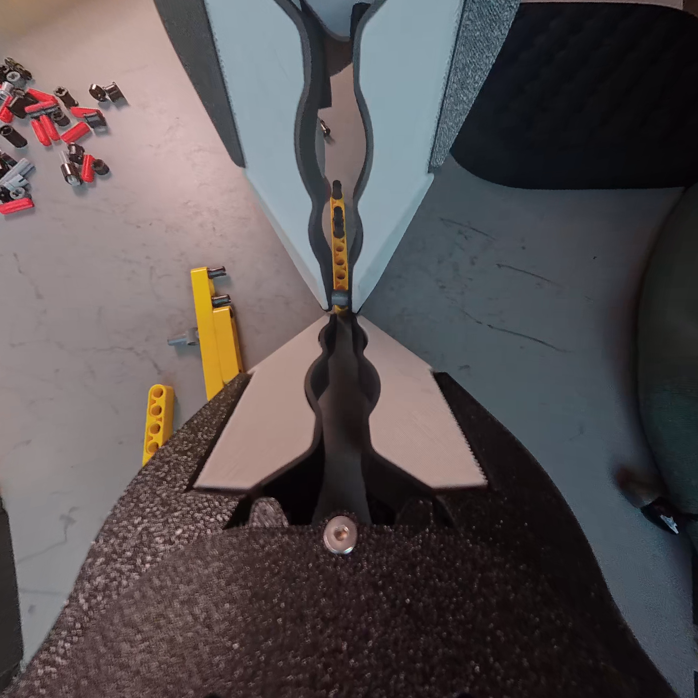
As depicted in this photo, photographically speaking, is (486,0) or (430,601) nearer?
(430,601)

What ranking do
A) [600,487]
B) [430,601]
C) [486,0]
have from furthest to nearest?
[600,487]
[486,0]
[430,601]

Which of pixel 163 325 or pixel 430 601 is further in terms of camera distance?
pixel 163 325

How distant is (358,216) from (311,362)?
54 mm

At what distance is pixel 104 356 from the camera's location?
146 mm

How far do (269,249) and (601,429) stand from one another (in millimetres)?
195

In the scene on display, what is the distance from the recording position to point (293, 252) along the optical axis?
0.385 feet

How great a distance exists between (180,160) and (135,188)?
0.03m

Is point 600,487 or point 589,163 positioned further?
point 589,163

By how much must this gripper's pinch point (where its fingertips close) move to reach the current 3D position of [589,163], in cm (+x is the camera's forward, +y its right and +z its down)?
(1.2, 13.5, -9.0)

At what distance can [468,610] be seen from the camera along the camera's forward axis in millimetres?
43

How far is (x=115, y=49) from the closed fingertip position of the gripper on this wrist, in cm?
23.8

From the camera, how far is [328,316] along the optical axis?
0.14 meters

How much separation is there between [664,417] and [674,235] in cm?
10.7

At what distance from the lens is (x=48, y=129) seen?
0.557ft

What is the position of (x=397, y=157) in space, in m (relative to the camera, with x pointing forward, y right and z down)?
(0.091, 0.015, -0.060)

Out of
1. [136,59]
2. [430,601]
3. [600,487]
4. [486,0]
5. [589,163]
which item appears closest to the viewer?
[430,601]

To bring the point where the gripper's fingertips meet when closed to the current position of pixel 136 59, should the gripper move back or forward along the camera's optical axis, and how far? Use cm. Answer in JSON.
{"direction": "forward", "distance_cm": 3.6}

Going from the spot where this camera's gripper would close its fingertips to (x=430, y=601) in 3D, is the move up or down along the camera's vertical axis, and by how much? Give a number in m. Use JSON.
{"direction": "down", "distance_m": 0.053}

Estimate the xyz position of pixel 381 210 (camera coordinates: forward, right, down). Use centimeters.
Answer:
(10.1, 1.1, -4.8)

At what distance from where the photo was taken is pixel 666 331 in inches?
5.53

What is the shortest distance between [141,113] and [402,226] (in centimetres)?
19.1

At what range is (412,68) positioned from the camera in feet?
0.26

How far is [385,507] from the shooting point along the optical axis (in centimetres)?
13.4

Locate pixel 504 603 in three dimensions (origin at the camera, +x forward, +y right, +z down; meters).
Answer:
(0.044, 0.023, 0.038)

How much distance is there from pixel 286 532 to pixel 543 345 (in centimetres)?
15.7

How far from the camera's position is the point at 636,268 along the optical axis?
167 mm
